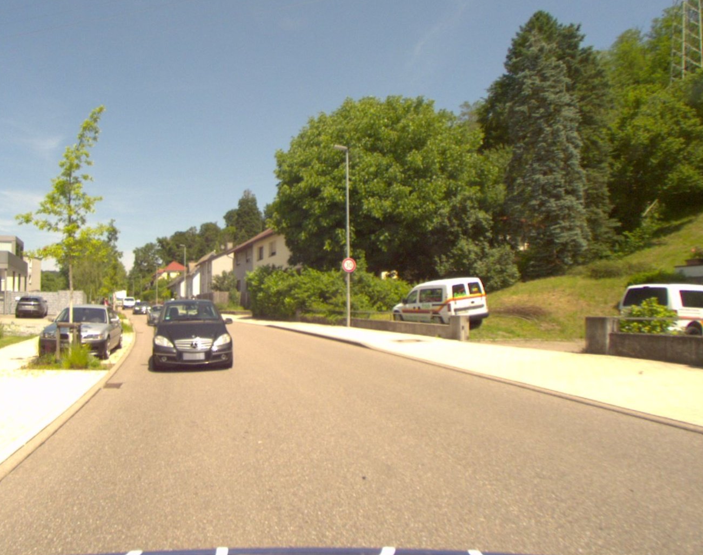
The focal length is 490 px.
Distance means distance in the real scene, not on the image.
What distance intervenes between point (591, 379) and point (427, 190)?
19837mm

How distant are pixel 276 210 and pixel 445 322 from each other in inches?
680

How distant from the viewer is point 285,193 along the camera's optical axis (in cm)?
3423

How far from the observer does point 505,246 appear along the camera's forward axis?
93.1ft

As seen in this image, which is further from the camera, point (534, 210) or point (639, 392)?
point (534, 210)

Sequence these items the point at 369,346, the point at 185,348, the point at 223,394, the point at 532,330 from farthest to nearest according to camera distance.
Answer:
1. the point at 532,330
2. the point at 369,346
3. the point at 185,348
4. the point at 223,394

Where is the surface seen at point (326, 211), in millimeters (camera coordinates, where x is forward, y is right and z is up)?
(29415, -1821, 3820)

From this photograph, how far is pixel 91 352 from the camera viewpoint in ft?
31.8

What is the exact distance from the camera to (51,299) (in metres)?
34.9

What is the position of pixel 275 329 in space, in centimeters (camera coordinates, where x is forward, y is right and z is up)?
(2409, -394, -258)

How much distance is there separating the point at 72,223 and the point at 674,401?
1137 cm

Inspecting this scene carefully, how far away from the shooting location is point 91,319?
13.7 meters

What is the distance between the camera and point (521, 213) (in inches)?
1117

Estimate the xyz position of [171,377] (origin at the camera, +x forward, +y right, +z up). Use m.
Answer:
(9.90, -3.90, -2.14)

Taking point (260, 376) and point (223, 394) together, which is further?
point (260, 376)

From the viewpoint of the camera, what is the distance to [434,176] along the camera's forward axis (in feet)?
97.8

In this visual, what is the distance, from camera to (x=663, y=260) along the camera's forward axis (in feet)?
94.7

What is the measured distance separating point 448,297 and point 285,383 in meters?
10.0

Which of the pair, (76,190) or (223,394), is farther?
(76,190)

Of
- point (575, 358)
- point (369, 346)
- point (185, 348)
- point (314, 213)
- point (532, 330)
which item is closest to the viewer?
point (185, 348)

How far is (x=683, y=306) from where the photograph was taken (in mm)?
16993

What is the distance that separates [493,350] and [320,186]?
18046 millimetres

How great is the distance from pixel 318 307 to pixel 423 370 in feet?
49.6
